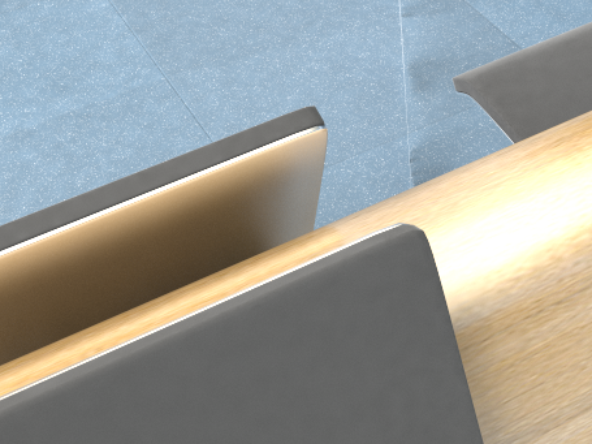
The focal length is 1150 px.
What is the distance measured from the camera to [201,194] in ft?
3.60

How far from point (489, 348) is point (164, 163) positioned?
36 centimetres

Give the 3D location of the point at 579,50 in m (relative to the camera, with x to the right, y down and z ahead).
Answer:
(0.48, -0.29, 1.92)

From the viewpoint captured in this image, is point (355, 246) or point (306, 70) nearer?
point (355, 246)

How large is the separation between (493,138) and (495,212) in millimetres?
1313

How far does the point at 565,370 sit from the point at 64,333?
1.70 ft

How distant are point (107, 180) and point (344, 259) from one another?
5.15 feet

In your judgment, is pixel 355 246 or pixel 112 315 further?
pixel 112 315

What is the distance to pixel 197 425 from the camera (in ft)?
3.08

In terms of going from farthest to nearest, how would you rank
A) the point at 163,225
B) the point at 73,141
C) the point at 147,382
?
1. the point at 73,141
2. the point at 163,225
3. the point at 147,382

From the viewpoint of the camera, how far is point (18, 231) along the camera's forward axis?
103 cm

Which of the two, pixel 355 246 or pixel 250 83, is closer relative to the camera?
pixel 355 246

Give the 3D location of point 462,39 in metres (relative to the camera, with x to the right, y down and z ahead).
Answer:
(0.39, -0.43, 2.68)

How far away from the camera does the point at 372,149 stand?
243 centimetres

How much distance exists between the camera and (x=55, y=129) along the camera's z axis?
2.60 meters

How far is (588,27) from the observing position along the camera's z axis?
1.98 m

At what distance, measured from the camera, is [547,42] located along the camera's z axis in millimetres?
1972

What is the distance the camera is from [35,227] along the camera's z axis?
3.39ft

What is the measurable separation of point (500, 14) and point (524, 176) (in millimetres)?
1663

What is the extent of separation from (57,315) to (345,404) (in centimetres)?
34

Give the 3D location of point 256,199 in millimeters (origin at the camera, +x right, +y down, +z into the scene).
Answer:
(-39, -22, 1164)

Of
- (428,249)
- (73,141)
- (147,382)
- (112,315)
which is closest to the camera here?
(147,382)

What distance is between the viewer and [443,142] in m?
2.42
